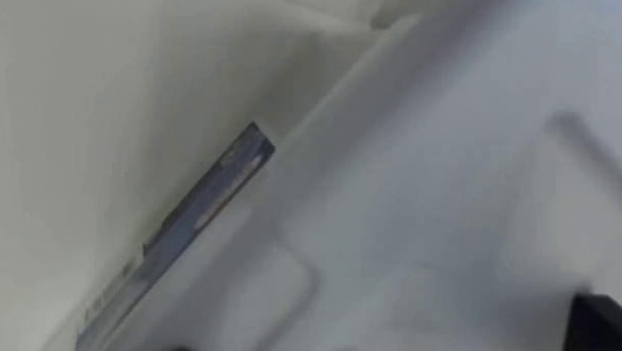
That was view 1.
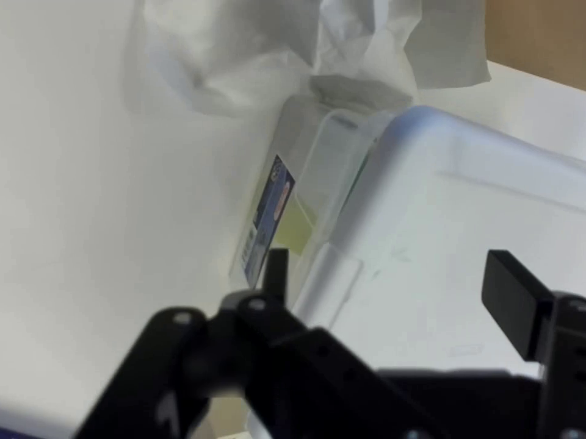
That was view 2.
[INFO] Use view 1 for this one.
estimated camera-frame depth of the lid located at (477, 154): 5 inches
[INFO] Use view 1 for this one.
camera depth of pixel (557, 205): 6 inches
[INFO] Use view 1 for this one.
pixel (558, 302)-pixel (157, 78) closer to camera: pixel (558, 302)
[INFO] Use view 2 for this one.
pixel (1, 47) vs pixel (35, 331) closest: pixel (1, 47)
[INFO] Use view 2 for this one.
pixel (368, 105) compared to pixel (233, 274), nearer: pixel (368, 105)
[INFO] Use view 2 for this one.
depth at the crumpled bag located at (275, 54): 11 inches
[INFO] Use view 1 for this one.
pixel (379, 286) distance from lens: 6 inches
